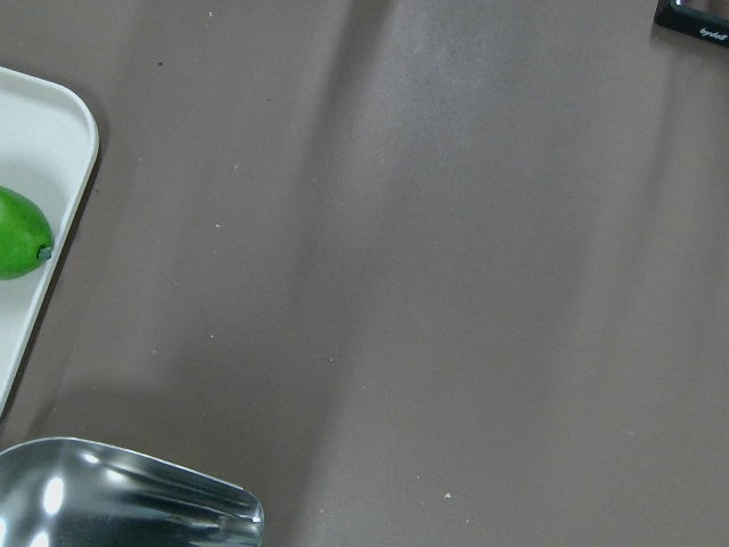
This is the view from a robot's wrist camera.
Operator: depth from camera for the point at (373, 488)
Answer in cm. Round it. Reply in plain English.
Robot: The range from the camera to the point at (373, 488) is 30 centimeters.
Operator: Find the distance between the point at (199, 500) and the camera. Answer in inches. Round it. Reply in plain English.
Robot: The camera is separated from the point at (199, 500) by 11 inches.
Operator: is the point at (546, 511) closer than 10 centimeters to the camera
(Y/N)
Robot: N.
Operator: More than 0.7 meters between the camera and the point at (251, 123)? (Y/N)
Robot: N.
